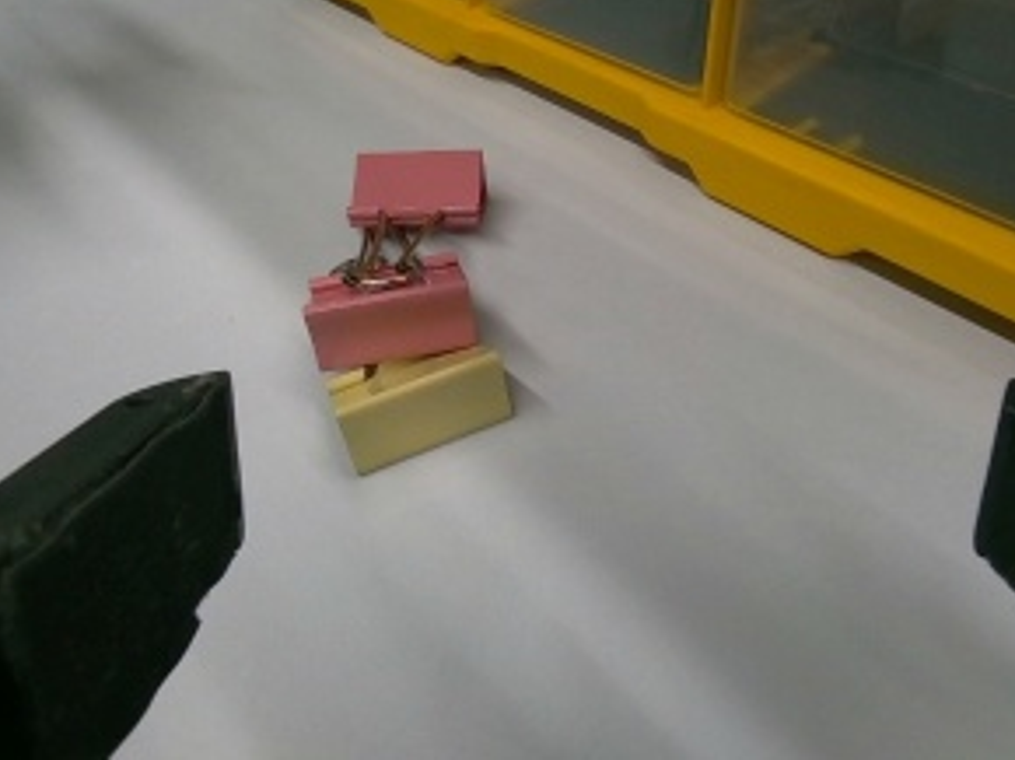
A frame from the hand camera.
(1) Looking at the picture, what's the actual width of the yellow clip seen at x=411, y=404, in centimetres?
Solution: 2.1 cm.
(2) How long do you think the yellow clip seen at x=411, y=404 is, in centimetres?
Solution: 4.1 cm.
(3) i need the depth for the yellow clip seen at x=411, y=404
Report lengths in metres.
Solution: 0.182 m.
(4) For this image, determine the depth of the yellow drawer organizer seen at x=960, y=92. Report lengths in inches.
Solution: 7.5 in.
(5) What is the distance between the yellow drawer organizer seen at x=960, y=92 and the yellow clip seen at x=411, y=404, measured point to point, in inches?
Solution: 6.2 in.
